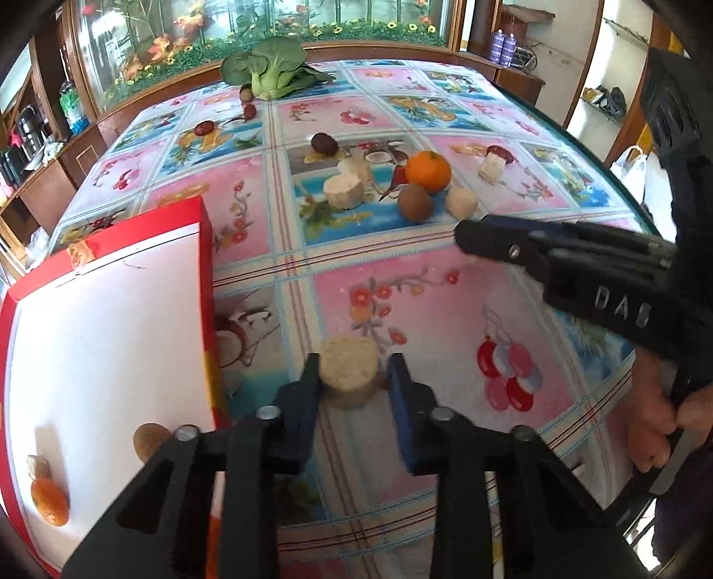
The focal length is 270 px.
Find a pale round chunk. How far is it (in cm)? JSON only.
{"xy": [350, 374], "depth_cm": 10.4}
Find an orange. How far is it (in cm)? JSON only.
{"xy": [427, 169], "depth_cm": 17.7}
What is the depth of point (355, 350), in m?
0.110
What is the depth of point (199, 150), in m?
0.241
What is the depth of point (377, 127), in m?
0.257
